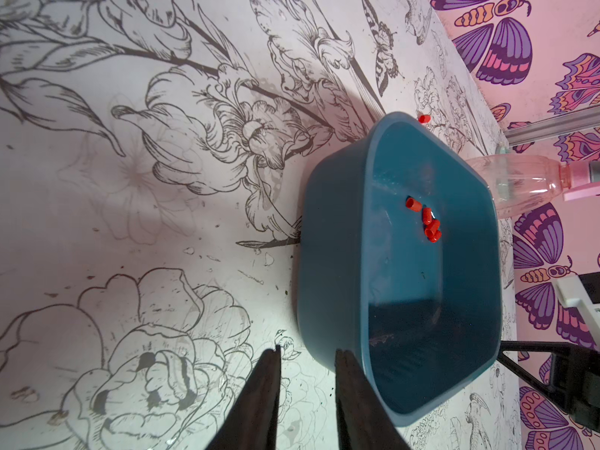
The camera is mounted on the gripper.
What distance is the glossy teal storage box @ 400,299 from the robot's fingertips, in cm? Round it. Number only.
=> 18
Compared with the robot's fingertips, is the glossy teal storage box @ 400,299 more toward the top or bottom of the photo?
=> Top.
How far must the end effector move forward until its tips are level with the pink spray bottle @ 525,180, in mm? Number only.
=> 226
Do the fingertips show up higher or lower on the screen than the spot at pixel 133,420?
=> Higher.
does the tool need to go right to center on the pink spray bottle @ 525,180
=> Yep.
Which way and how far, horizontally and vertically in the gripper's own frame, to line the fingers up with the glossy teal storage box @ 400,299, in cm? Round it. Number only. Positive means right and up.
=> [9, -9]
